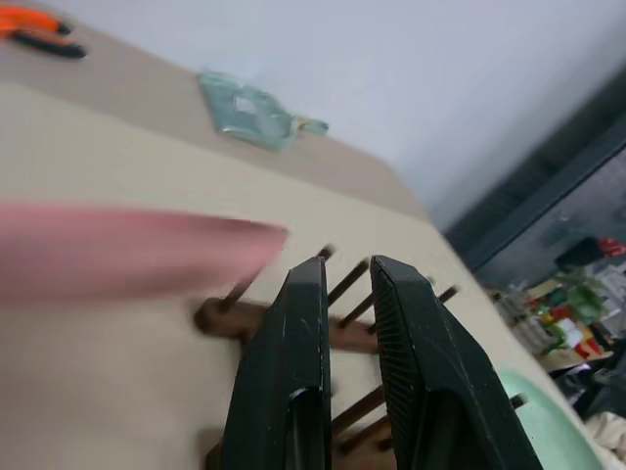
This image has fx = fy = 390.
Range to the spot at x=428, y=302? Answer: ~0.075m
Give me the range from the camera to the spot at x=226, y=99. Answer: ~0.539m
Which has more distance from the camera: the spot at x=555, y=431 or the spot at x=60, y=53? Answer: the spot at x=555, y=431
